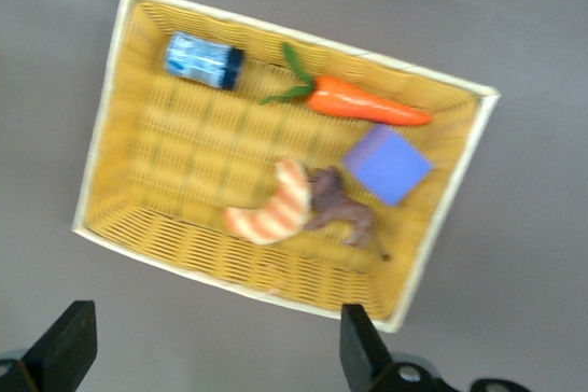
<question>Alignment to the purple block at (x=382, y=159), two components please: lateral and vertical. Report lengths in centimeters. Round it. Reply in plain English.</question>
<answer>It needs 15 cm to the right and 3 cm up.</answer>
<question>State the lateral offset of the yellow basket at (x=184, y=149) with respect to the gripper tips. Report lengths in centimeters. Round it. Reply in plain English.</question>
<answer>It's 7 cm to the left.</answer>
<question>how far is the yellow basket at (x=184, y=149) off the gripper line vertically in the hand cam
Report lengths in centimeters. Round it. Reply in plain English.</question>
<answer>Estimate: 3 cm up.</answer>
